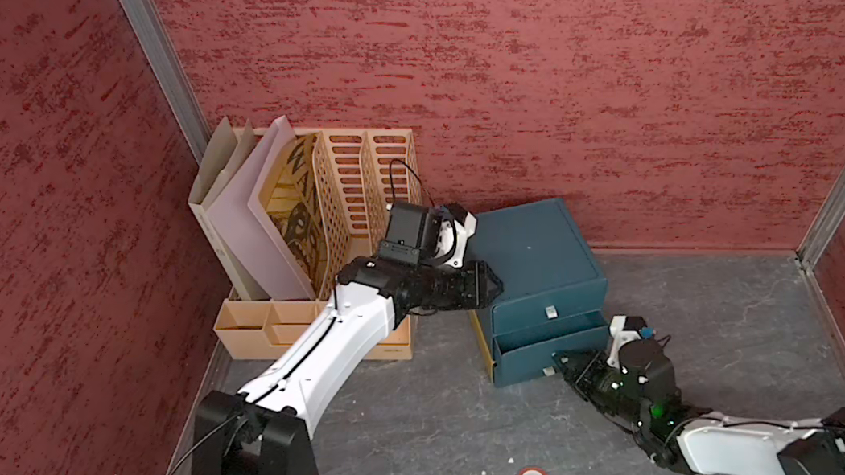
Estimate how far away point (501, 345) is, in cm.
90.9
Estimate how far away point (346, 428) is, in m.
0.979
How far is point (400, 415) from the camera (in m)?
0.994
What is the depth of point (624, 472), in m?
0.931
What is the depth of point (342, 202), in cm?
116.8
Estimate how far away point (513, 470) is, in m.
0.926
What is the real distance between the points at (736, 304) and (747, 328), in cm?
6.3
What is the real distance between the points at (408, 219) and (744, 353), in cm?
70.7
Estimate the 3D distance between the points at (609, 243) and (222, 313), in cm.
77.5
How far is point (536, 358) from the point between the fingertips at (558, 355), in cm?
4.2
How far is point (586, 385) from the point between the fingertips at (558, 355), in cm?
10.6
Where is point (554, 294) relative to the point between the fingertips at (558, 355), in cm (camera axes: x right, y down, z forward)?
-1.0, -9.6, -5.9
